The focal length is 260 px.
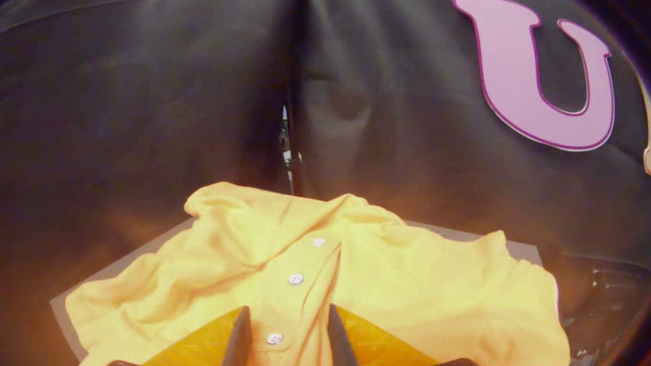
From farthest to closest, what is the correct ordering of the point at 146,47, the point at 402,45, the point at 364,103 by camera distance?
the point at 364,103 > the point at 402,45 > the point at 146,47

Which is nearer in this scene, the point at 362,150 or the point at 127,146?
the point at 127,146

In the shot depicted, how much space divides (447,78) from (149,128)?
0.433m

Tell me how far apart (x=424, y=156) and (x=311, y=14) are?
349 millimetres

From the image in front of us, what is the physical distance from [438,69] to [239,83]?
0.313 metres

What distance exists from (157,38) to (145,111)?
0.411ft

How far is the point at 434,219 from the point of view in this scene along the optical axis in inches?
17.64

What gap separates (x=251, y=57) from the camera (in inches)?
15.16

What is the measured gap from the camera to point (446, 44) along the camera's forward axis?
0.299 metres

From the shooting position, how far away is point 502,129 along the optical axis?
1.040ft

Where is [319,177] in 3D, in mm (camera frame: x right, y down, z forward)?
(-12, -14, 534)

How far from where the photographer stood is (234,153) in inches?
17.02

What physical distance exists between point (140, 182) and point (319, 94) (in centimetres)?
34.6

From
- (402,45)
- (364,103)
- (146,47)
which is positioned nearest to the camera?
(146,47)

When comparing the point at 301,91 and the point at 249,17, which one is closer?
the point at 249,17

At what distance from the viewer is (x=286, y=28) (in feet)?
1.343

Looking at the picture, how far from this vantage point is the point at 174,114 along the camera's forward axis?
321mm

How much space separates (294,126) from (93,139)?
1.206 feet

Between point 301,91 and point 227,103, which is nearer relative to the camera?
point 227,103

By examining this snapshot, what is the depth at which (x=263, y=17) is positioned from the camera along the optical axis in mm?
361

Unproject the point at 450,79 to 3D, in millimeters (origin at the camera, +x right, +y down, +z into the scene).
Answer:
(188, -178, 327)

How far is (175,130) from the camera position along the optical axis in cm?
33.1

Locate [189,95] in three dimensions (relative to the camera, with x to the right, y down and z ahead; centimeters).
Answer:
(-19.4, -15.4, 32.9)
